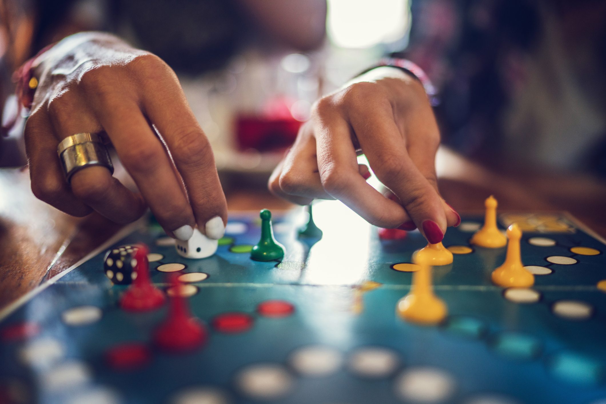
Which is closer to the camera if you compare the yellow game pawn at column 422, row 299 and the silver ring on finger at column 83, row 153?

The yellow game pawn

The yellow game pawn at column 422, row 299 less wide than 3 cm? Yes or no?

Yes

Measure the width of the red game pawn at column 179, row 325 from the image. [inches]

0.6 in

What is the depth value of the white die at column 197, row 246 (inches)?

11.2 in

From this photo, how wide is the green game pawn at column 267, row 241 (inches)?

0.5 in

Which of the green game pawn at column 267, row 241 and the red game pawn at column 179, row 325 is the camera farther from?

The green game pawn

